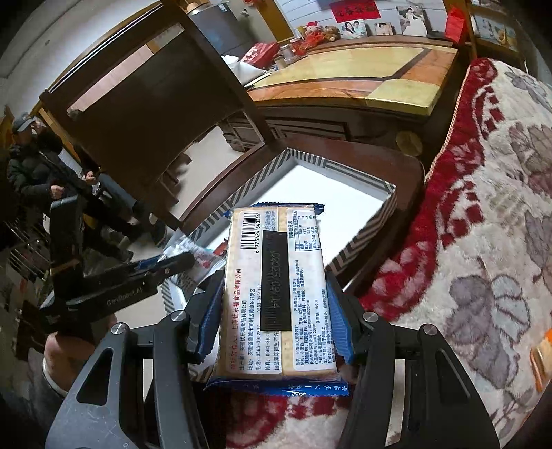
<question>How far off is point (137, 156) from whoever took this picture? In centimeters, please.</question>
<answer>36.1 cm</answer>
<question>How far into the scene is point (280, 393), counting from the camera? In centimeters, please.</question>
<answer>7.0 cm</answer>
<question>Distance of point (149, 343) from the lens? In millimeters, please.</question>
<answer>61 mm</answer>
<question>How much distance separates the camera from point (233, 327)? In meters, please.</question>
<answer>0.087 m</answer>
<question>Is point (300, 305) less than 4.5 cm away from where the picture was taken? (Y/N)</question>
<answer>N</answer>
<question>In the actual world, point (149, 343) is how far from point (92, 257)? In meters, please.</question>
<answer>1.919 m</answer>
